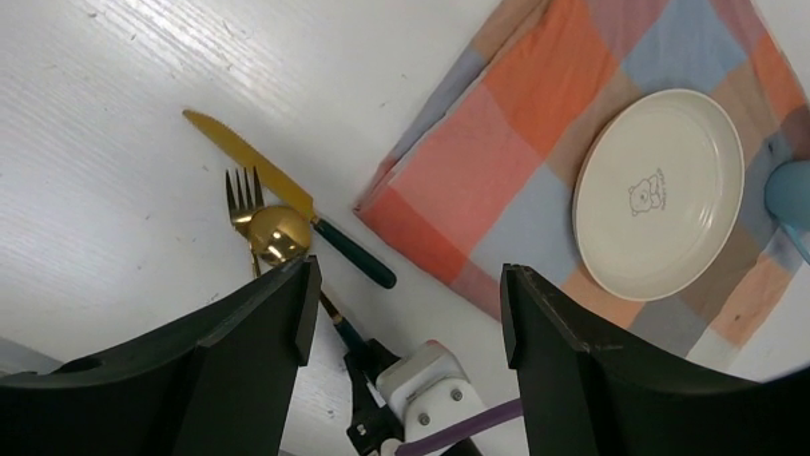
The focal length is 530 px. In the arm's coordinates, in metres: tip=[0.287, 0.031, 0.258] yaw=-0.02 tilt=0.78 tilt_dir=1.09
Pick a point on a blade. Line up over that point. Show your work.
Blade: at (274, 179)
Where the gripper would land: (283, 172)
Offset right in the image ≈ -0.006 m
Offset up in the image ≈ -0.005 m
Image right, in the arm's axes = (cos(yaw), sin(yaw)) = (cos(-0.02), sin(-0.02)) = (1.000, -0.020)
Image up, in the arm's axes = (-sin(yaw), cos(yaw)) = (0.020, 1.000)
Move = offset right · image right + offset up · image up = -0.006 · (1.000, -0.020) + (-0.005) · (0.020, 1.000) = (-0.006, -0.005) m
Target = tip + move = (0.287, 0.031) + (-0.006, -0.005) = (0.281, 0.026) m
Length of the move = √((-0.006)² + (-0.005)²) = 0.008 m
Lined up to begin with (within 0.02 m)? 0.008 < 0.02, so yes
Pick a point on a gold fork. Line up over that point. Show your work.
Gold fork: at (242, 210)
Where the gripper would land: (283, 172)
Offset right in the image ≈ -0.028 m
Offset up in the image ≈ -0.026 m
Image right, in the arm's axes = (cos(yaw), sin(yaw)) = (cos(-0.02), sin(-0.02)) = (1.000, -0.020)
Image up, in the arm's axes = (-sin(yaw), cos(yaw)) = (0.020, 1.000)
Move = offset right · image right + offset up · image up = -0.028 · (1.000, -0.020) + (-0.026) · (0.020, 1.000) = (-0.029, -0.025) m
Target = tip + move = (0.287, 0.031) + (-0.029, -0.025) = (0.258, 0.006) m
Length of the move = √((-0.029)² + (-0.025)²) = 0.038 m
Lined up to begin with (within 0.02 m)? 0.038 ≥ 0.02, so no
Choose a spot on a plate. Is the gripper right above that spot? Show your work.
Plate: at (658, 197)
Where the gripper would land: (283, 172)
Offset right in the image ≈ 0.347 m
Offset up in the image ≈ -0.037 m
Image right, in the arm's axes = (cos(yaw), sin(yaw)) = (cos(-0.02), sin(-0.02)) = (1.000, -0.020)
Image up, in the arm's axes = (-sin(yaw), cos(yaw)) = (0.020, 1.000)
Move = offset right · image right + offset up · image up = 0.347 · (1.000, -0.020) + (-0.037) · (0.020, 1.000) = (0.346, -0.044) m
Target = tip + move = (0.287, 0.031) + (0.346, -0.044) = (0.633, -0.013) m
Length of the move = √(0.346² + (-0.044)²) = 0.349 m
Lined up (within 0.02 m)? 0.349 ≥ 0.02, so no
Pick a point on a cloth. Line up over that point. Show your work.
Cloth: at (631, 8)
Where the gripper would land: (283, 172)
Offset right in the image ≈ 0.284 m
Offset up in the image ≈ 0.127 m
Image right, in the arm's axes = (cos(yaw), sin(yaw)) = (cos(-0.02), sin(-0.02)) = (1.000, -0.020)
Image up, in the arm's axes = (-sin(yaw), cos(yaw)) = (0.020, 1.000)
Move = offset right · image right + offset up · image up = 0.284 · (1.000, -0.020) + 0.127 · (0.020, 1.000) = (0.287, 0.121) m
Target = tip + move = (0.287, 0.031) + (0.287, 0.121) = (0.574, 0.152) m
Length of the move = √(0.287² + 0.121²) = 0.311 m
Lined up to begin with (within 0.02 m)? 0.311 ≥ 0.02, so no
